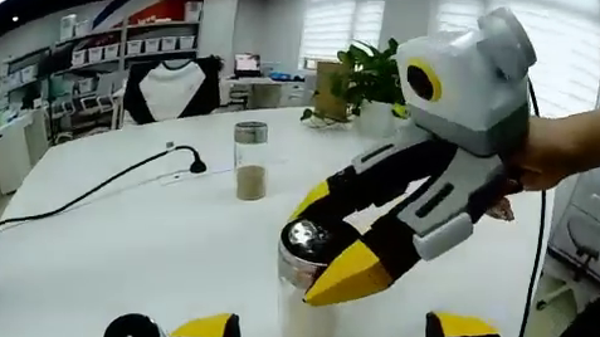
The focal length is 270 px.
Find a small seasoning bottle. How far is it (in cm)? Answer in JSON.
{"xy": [249, 132], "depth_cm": 37.6}
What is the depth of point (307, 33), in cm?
357.9
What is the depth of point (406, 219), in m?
0.13
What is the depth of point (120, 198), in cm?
36.4
